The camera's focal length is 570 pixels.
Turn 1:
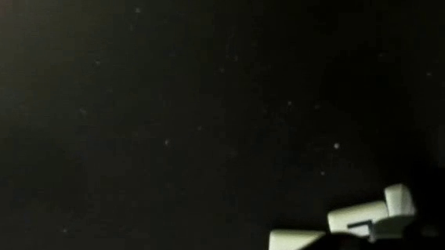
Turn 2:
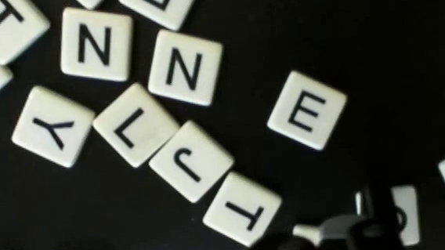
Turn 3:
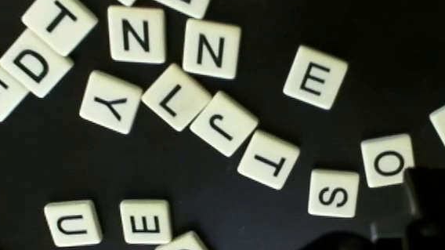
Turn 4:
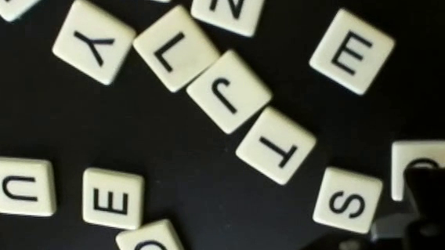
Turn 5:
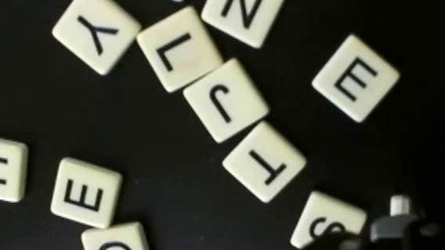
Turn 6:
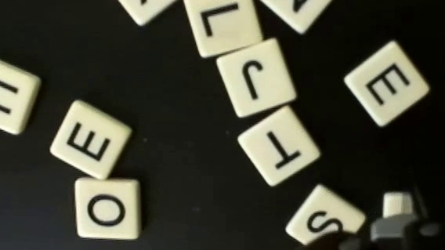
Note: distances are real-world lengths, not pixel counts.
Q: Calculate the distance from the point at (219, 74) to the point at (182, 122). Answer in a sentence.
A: The distance is about 19 mm.
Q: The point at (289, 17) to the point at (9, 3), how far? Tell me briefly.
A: Roughly 81 mm in a straight line.
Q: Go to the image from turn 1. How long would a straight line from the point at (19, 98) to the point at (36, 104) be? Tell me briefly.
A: Close to 5 mm.
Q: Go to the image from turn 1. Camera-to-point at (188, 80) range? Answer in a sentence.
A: Its depth is about 168 mm.
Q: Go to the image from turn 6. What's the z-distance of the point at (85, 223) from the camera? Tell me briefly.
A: About 191 mm.
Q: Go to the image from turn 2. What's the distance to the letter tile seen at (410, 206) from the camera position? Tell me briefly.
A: Around 173 mm.
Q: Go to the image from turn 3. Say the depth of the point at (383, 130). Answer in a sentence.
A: The depth is 210 mm.
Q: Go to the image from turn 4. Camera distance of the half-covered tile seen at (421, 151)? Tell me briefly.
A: Close to 168 mm.
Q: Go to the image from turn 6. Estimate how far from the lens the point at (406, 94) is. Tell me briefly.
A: Somewhere near 164 mm.
